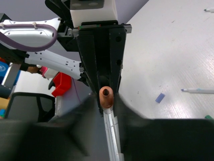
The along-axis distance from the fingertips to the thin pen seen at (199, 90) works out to 11 cm.
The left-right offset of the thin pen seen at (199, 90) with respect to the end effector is 23 cm right.
